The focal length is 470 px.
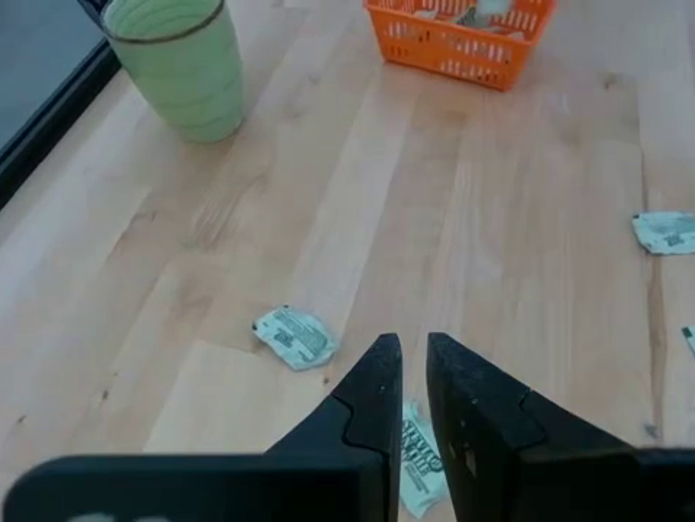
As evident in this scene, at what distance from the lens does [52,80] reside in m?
2.000

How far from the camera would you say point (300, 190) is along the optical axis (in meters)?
0.367

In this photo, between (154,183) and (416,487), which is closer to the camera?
(416,487)

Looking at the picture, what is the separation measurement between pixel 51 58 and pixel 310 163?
89.55 inches

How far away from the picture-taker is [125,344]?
30.9 centimetres

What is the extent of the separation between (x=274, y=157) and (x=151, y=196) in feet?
0.334

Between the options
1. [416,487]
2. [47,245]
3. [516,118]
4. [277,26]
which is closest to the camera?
[416,487]

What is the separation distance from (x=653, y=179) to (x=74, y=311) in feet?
1.409

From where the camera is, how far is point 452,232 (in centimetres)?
33.3

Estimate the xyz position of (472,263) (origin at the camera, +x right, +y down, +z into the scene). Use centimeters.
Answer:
(8.6, 0.2, 31.8)

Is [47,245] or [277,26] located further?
[277,26]

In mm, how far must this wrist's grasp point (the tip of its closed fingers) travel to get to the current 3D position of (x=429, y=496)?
169

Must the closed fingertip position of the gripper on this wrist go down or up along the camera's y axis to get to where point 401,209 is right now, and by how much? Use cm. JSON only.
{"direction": "up", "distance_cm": 5.8}

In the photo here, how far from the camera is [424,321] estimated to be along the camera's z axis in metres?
0.298

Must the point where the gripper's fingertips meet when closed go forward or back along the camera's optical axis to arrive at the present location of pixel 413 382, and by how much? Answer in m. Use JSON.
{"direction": "forward", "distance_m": 0.169}

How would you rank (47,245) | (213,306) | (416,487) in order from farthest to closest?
(47,245) → (213,306) → (416,487)

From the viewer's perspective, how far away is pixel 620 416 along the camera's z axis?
0.255 m

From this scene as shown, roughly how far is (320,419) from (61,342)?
0.311 m

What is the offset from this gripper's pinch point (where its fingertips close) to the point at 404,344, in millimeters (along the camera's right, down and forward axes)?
(21, 32, 182)

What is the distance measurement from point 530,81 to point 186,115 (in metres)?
0.296

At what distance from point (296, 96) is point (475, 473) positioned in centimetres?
40.5

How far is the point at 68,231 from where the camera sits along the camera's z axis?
365 millimetres

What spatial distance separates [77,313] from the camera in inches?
12.78

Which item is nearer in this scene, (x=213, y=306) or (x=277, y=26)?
(x=213, y=306)

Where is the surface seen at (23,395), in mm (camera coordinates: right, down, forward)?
(-201, 83, 296)

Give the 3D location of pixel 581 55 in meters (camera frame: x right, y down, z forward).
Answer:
(0.218, -0.191, 0.428)

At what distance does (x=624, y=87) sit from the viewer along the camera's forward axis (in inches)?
15.74
